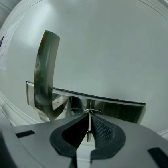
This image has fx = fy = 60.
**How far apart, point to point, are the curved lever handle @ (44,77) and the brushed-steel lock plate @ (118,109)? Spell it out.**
One hundred fifty-eight millimetres.

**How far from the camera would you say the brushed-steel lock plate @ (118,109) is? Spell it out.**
One hundred nineteen millimetres.

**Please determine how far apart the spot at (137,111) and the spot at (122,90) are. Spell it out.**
Seventy-three millimetres.

